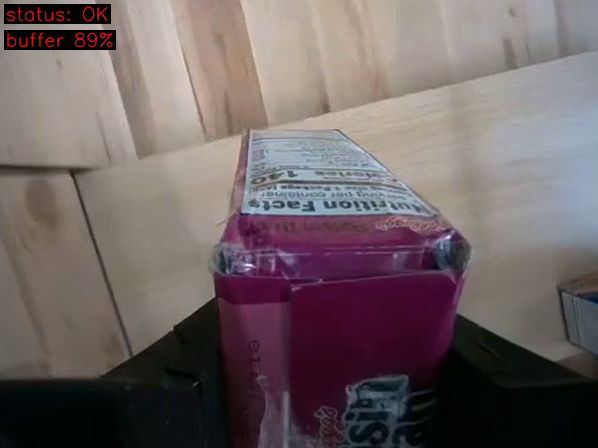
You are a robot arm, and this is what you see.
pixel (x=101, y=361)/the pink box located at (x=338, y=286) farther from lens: Pixel (x=101, y=361).
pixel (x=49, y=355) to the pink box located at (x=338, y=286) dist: 28 cm.
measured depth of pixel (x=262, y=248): 6 cm.
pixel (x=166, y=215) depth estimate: 22 cm.
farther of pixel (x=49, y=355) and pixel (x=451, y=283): Pixel (x=49, y=355).
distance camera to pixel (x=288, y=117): 28 cm.
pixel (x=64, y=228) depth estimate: 26 cm.
